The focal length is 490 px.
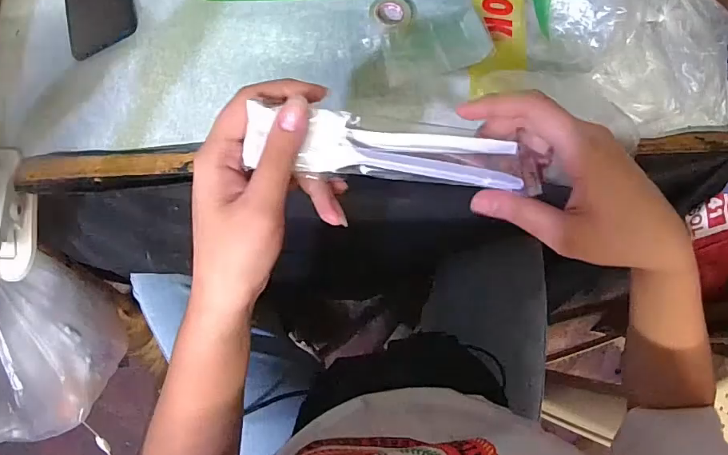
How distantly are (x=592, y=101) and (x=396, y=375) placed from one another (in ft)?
1.095

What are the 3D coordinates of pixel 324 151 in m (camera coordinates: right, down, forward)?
(-0.022, -0.042, 0.268)

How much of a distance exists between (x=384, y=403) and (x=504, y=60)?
1.156ft

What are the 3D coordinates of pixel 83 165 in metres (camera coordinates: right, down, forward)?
(-0.279, -0.054, 0.425)

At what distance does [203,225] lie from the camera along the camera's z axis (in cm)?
26.2

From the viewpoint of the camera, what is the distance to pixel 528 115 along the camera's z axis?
24.7 centimetres

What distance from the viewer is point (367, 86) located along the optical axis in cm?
44.2

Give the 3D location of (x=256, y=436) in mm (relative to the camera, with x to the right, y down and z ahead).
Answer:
(-121, 231, 498)

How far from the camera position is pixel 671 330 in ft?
0.923

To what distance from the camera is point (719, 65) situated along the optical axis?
398 mm

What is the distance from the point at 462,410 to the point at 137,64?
46.5 cm

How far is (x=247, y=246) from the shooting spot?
25.8 centimetres

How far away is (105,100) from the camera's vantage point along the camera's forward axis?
436mm

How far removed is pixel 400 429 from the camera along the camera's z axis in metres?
0.413

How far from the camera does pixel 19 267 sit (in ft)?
1.457
